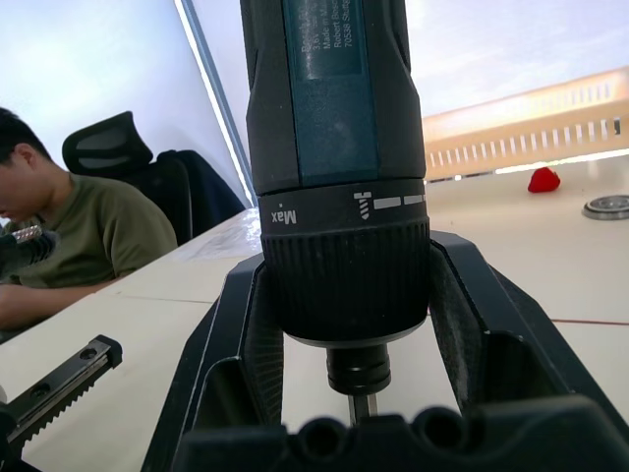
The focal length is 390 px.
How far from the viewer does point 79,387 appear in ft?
0.528

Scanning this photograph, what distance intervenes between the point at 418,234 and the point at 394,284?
0.040ft

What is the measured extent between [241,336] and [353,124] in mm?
44

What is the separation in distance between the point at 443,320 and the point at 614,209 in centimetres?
38.6

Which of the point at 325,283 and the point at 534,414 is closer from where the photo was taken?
the point at 534,414

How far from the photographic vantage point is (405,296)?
0.081 metres

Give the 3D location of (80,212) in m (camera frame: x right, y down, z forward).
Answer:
(-0.605, -0.052, 0.967)

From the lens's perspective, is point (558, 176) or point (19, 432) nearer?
point (19, 432)

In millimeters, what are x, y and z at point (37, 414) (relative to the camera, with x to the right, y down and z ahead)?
(-108, 70, 146)

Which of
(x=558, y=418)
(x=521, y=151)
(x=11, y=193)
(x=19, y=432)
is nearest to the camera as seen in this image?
(x=558, y=418)

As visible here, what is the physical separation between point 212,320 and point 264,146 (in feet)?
0.118

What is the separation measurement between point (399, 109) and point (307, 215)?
0.028 meters

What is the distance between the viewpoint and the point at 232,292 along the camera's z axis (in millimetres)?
76

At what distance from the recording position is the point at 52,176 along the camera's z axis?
96.1 cm

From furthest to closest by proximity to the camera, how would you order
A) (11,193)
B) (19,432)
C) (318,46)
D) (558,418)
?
(11,193) > (19,432) > (318,46) > (558,418)

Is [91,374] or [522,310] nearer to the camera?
[522,310]

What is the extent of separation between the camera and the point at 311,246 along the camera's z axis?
0.252 ft

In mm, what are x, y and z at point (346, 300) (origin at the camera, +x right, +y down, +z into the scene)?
(6, 14, 78)

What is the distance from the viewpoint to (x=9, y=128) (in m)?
0.891

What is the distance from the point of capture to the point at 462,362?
0.068m

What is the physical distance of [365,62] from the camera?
0.243 feet

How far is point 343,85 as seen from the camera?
74mm
